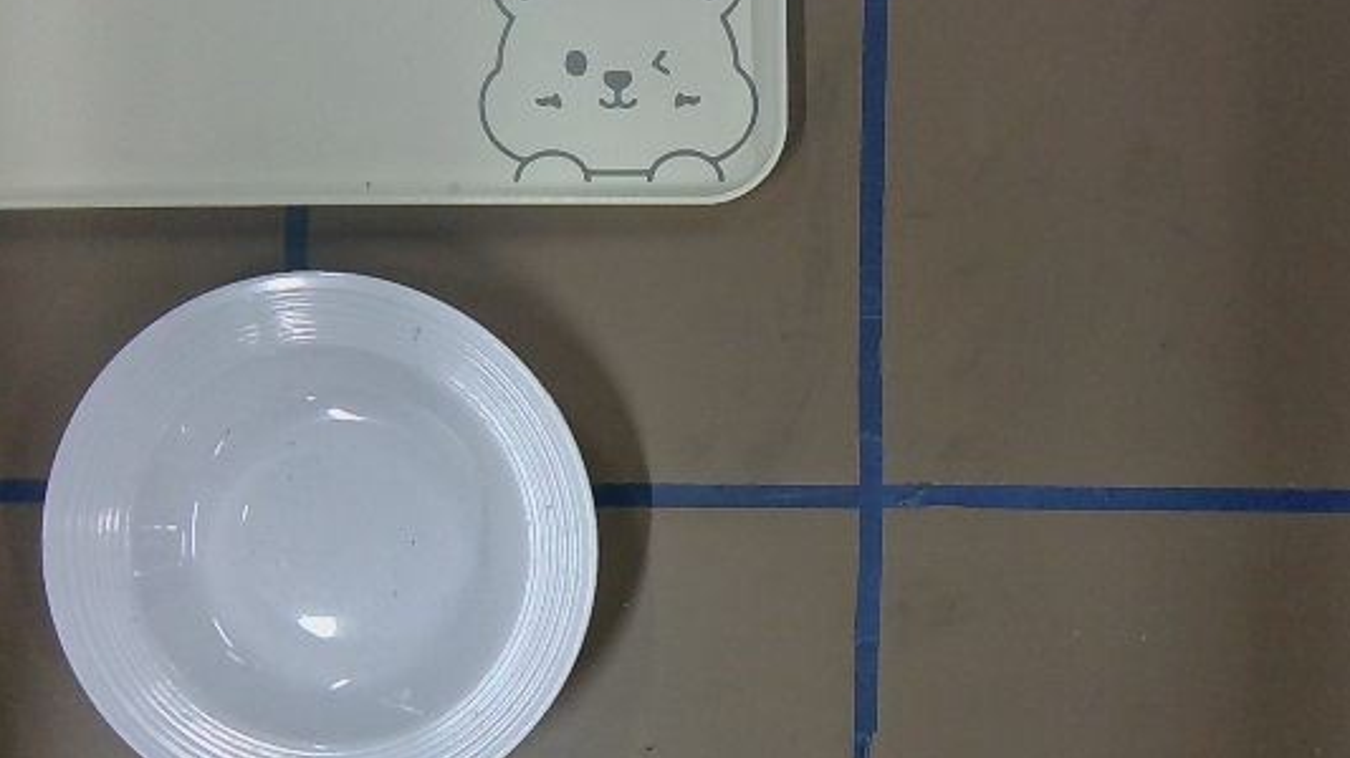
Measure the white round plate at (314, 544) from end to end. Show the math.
Real span ≈ 22.4 cm
Edges: (121, 350), (517, 745)
Span in the image = √((517 - 121)² + (745 - 350)²) = 559 px
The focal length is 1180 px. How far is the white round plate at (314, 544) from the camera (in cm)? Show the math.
Depth = focal length × real span / span in the image = 1180 × 22.4 / 559 = 47.3 cm
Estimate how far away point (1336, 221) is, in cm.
50.2
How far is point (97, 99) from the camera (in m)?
0.496
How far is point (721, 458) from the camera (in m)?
0.505
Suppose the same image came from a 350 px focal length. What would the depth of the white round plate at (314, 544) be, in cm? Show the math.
Depth = focal length × real span / span in the image = 350 × 22.4 / 559 = 14.0 cm
